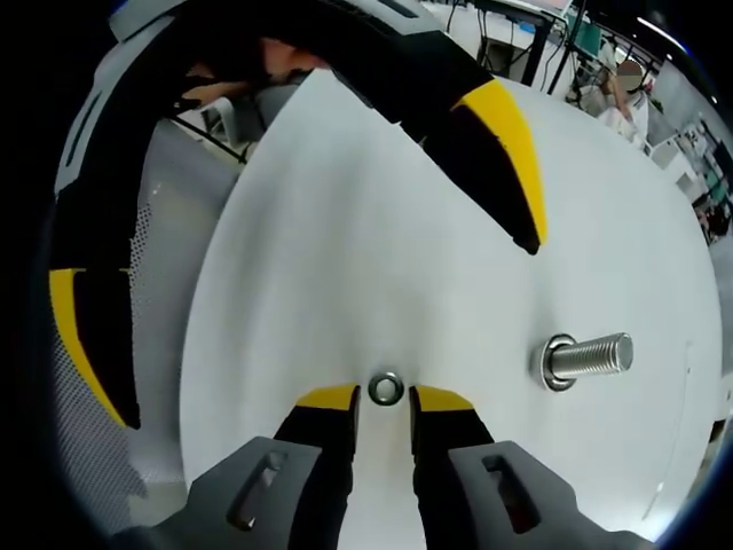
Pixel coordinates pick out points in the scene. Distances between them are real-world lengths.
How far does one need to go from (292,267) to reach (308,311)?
0.102ft

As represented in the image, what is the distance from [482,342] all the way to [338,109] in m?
0.26

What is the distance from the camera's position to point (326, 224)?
158 mm

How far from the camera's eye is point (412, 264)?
5.75 inches

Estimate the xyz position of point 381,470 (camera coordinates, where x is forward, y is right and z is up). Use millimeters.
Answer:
(105, 4, -105)

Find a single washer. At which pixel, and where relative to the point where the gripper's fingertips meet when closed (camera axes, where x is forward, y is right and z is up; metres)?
[387, 389], offset (-0.004, 0.003, 0.004)

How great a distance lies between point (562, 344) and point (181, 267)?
0.27m

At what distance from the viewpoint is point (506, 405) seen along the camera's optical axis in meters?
0.11

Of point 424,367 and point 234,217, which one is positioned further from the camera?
point 234,217

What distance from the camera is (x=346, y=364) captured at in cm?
12.7

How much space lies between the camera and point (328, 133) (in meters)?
0.20

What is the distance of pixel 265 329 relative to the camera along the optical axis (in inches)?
5.32

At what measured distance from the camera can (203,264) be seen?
15.4 cm

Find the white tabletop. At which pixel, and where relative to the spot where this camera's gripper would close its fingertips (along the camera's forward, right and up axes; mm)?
(343,228), offset (31, -25, 96)

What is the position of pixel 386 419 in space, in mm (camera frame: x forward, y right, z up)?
(116, 6, -75)

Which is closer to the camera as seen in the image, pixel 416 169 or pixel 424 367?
pixel 424 367

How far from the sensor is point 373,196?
165mm

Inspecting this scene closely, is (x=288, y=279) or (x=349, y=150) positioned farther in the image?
(x=349, y=150)

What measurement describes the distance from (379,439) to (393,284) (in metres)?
0.09
